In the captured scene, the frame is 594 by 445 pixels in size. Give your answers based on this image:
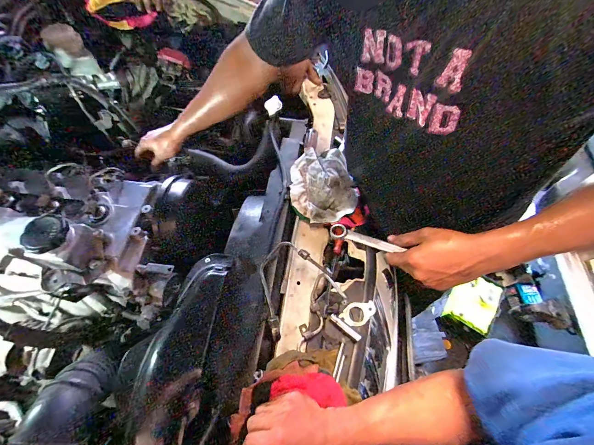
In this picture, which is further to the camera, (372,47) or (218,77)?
(218,77)

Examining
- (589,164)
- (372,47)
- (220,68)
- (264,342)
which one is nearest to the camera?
(372,47)

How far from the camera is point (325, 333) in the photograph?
51.6 centimetres

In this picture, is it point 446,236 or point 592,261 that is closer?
point 446,236

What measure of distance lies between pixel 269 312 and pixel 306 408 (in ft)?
0.502

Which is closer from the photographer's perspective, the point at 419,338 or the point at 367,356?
the point at 367,356

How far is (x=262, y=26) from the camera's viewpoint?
17.44 inches

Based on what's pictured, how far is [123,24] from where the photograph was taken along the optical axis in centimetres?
74.5

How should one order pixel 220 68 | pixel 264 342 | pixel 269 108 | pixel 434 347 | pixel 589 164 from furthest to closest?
pixel 434 347, pixel 589 164, pixel 269 108, pixel 220 68, pixel 264 342

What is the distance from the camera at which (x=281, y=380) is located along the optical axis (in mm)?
435

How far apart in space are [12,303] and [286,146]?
0.690m

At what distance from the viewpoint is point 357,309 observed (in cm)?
54.2

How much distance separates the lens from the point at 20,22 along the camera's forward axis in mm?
651

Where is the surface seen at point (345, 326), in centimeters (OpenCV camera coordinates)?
(9.1, 19.4, 51.4)

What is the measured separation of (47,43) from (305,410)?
98.4 cm

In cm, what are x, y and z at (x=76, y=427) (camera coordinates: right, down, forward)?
(-30.2, 28.1, 38.0)

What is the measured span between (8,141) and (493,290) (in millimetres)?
1894

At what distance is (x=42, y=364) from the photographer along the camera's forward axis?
0.517 m

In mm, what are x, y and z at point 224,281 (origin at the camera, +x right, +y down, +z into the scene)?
(-127, 104, 486)

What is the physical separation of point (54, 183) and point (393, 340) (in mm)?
843

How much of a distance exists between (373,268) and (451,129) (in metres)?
0.331

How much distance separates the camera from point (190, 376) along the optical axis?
425 millimetres

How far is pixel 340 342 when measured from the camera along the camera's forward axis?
20.01 inches
